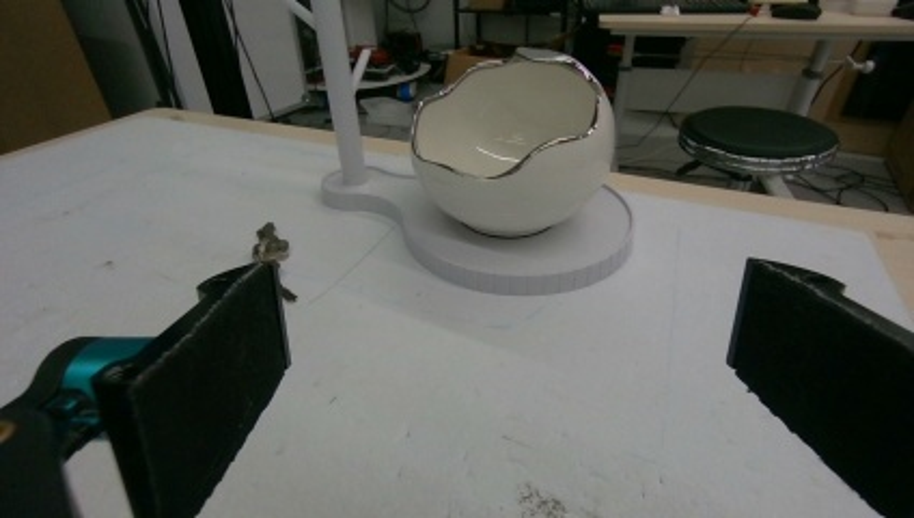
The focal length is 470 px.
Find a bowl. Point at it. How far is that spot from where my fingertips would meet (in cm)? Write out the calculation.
Where the fingertips would meet: pixel (493, 294), depth ≈ 11.2 cm
Bowl: pixel (511, 137), depth ≈ 35.8 cm
Ahead = object depth - fingertip depth = 35.8 - 11.2 = 24.6 cm
Right of the fingertips ≈ 3.4 cm
Down from the fingertips ≈ -10.2 cm
Straight-line distance = sqrt(ahead^2 + right^2 + down^2) = sqrt(24.6^2 + 3.4^2 + (-10.2)^2) = 26.8 cm
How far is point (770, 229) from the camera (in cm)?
34.2
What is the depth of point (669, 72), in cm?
213.0
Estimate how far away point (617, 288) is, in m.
0.291
